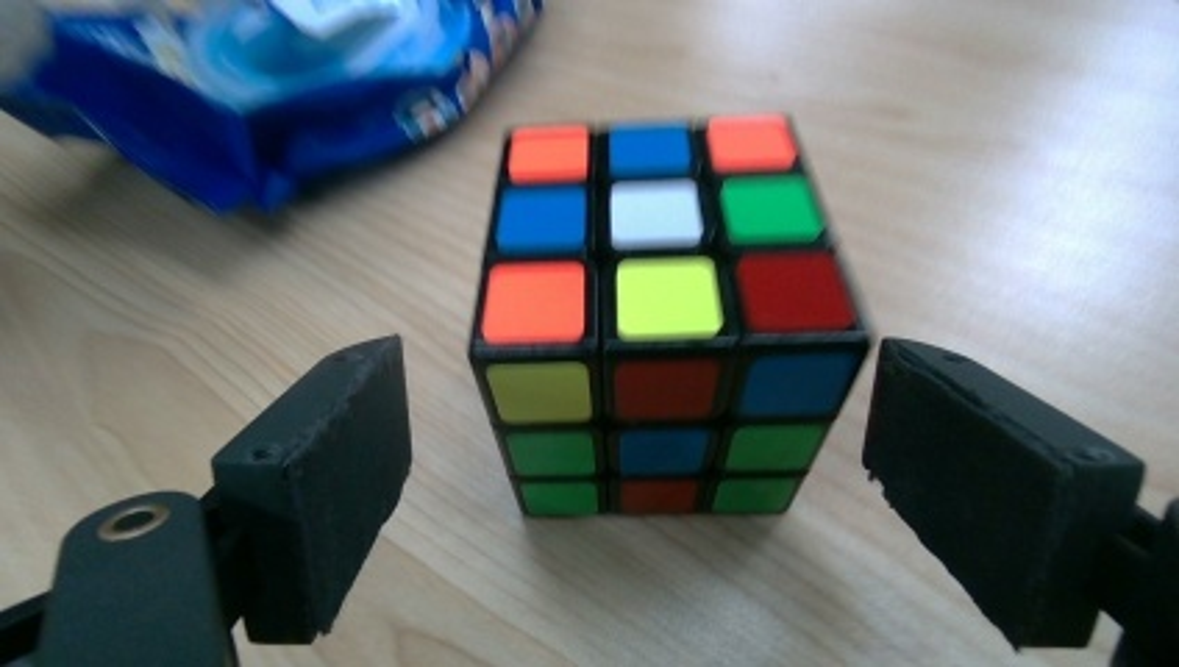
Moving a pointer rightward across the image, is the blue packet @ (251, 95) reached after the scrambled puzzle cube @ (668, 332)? no
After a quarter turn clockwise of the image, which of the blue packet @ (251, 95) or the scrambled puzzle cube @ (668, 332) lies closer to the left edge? the scrambled puzzle cube
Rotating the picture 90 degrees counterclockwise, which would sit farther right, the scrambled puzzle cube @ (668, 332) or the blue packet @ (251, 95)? the scrambled puzzle cube
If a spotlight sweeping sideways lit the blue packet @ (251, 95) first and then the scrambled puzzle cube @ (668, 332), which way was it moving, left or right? right
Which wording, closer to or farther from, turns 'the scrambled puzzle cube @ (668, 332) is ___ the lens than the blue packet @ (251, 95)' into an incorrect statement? farther from
